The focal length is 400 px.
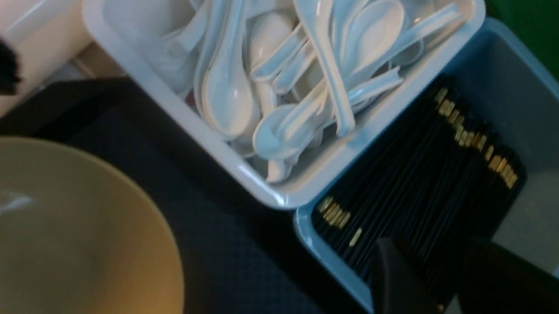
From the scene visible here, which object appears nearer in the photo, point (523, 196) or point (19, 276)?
point (19, 276)

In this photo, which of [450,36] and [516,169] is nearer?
[450,36]

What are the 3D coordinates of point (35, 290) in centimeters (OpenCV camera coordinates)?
(-20.4, 10.2, 32.1)

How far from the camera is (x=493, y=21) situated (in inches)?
15.29

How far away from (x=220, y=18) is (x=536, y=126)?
0.34 meters

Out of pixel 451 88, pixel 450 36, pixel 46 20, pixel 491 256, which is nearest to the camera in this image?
pixel 491 256

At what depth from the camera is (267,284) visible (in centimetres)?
37.6

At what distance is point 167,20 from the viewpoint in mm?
344

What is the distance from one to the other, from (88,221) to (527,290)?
1.050ft

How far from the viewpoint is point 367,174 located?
0.41m

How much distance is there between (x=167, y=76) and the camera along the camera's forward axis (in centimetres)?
31.6

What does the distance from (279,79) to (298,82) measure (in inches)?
0.61

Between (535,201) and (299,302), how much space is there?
0.970ft

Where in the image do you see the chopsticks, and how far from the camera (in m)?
(437,174), 0.433 m

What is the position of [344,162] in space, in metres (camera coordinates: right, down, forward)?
(0.046, -0.002, 0.316)

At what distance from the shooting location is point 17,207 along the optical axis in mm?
314

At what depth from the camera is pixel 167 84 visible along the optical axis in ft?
1.02

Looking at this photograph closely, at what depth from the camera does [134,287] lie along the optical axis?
1.059ft
